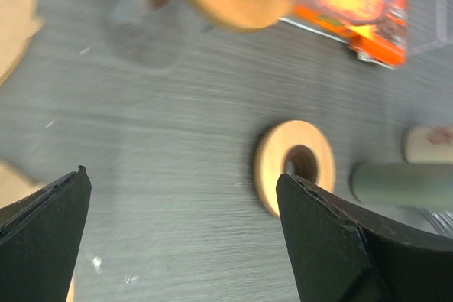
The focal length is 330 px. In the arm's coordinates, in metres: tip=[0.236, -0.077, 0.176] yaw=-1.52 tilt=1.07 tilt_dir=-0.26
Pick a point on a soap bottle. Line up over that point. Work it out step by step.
Soap bottle: at (433, 186)
Spot straight below the gripper: (94, 177)
Offset right in the picture ≈ 0.362 m
Offset up in the picture ≈ -0.011 m
Picture right, in the arm's axes = (cos(yaw), sin(yaw)) = (cos(-1.52), sin(-1.52)) = (0.051, -0.999)
Picture up, in the arm's axes = (-sin(yaw), cos(yaw)) = (0.999, 0.051)
Move = offset right * picture right + offset up * picture up = 0.362 * (0.051, -0.999) + (-0.011) * (0.999, 0.051) = (0.007, -0.362) m
Target = tip + move = (0.236, -0.077) + (0.007, -0.362) = (0.243, -0.439) m
Length of the move = sqrt(0.007^2 + (-0.362)^2) = 0.362 m
Lined up before the move (within 0.02 m)? 0.362 >= 0.02, so no
